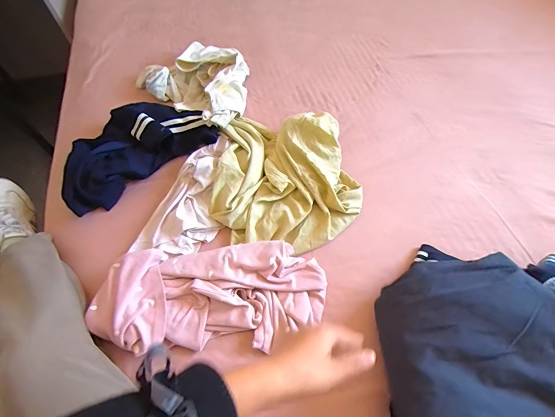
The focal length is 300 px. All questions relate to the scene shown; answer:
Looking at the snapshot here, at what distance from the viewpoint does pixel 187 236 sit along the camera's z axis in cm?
57.8

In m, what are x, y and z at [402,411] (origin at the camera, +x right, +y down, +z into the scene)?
(0.155, 0.251, 0.370)

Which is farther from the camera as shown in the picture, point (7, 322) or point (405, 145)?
point (405, 145)

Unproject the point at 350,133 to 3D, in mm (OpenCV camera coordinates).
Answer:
(180, -184, 737)

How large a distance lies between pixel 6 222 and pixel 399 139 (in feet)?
2.914

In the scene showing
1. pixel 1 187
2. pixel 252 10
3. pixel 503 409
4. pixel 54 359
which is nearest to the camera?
pixel 503 409

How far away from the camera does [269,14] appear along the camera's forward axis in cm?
107.6

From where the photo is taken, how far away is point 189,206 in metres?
0.601

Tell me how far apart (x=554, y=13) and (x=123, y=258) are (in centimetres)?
167.1

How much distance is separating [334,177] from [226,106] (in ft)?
1.030

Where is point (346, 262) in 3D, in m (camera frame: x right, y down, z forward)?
(0.134, 0.104, 0.578)

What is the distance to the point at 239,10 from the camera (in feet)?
3.500

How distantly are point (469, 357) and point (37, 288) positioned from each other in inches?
25.77

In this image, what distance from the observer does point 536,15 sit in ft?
3.564

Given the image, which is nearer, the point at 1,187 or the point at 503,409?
the point at 503,409

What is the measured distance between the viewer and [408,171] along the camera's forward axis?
669 millimetres

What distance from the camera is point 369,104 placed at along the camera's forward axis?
802 mm

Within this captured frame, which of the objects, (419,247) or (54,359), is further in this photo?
(419,247)

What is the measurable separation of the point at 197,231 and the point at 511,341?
0.513 meters

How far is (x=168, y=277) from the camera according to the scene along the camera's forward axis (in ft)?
1.736

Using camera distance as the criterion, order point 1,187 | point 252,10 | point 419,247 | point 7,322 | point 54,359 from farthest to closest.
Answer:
1. point 252,10
2. point 1,187
3. point 419,247
4. point 7,322
5. point 54,359

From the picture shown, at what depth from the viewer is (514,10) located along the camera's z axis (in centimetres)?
113.3

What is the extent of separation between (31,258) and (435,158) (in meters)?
0.862
